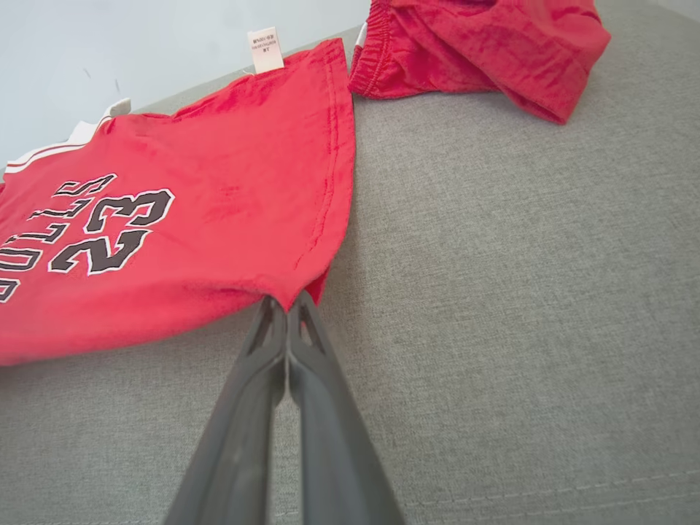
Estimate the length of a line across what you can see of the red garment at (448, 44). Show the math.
True size ≈ 13.9 cm
Endpoints: (366, 33), (593, 64)
Apparent size = √((593 - 366)² + (64 - 33)²) = 229 px
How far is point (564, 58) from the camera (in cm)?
17.9
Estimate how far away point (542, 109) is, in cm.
19.8
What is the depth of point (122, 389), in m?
0.199
